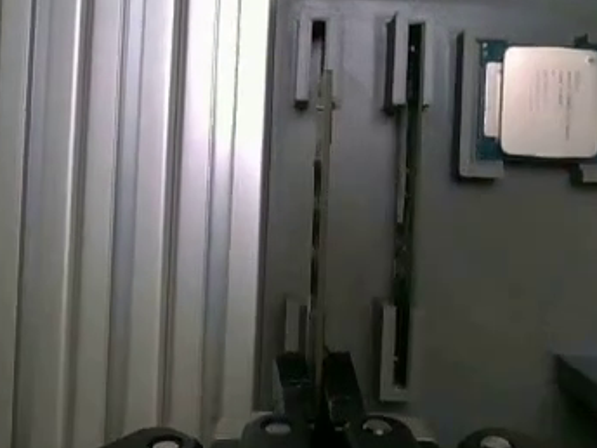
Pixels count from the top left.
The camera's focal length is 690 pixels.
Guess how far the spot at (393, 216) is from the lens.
27.7 cm

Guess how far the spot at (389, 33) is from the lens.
26.6 cm

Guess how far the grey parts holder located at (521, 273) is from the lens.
28.0 cm

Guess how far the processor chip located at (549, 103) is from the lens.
26.3 cm

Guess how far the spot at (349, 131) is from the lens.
27.6 cm

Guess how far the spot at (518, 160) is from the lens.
27.6 cm

